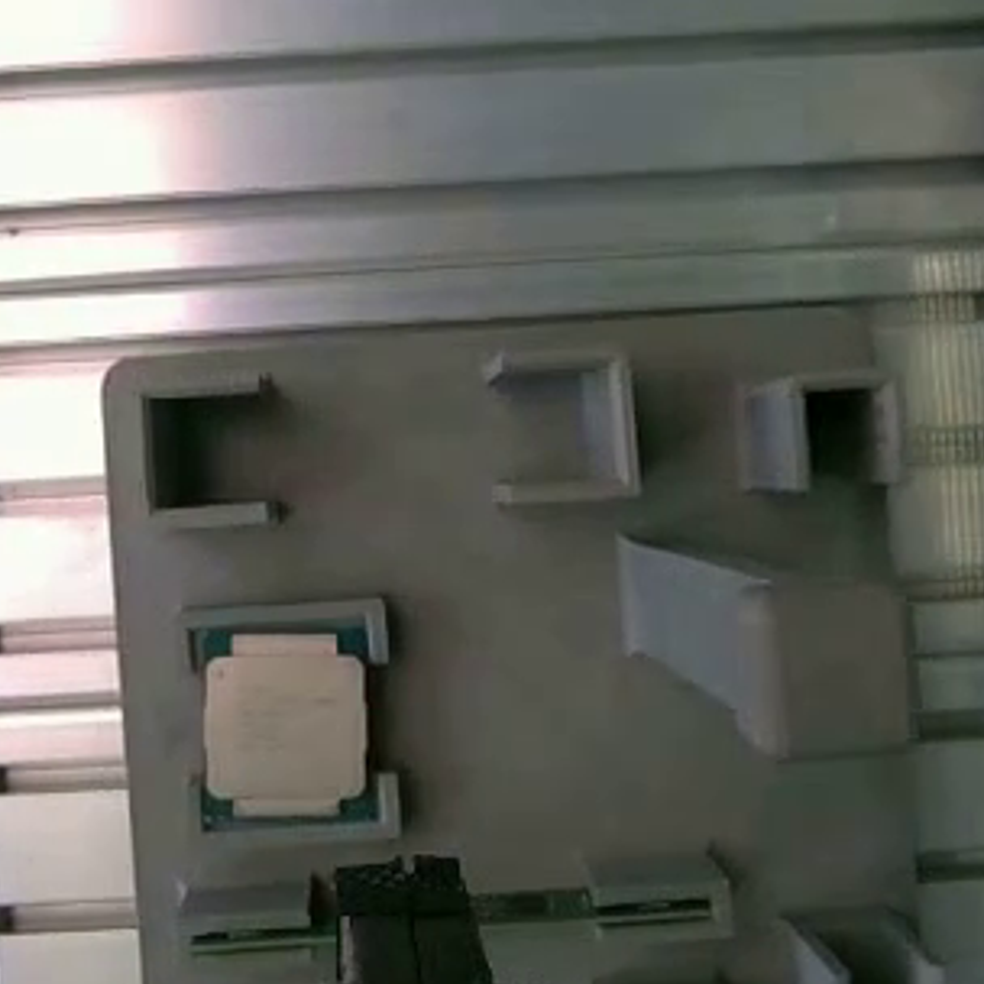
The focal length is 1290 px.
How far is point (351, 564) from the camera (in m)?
0.361
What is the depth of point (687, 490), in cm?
36.1
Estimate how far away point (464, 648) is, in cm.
36.0
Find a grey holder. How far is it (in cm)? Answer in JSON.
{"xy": [801, 655], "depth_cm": 22.0}
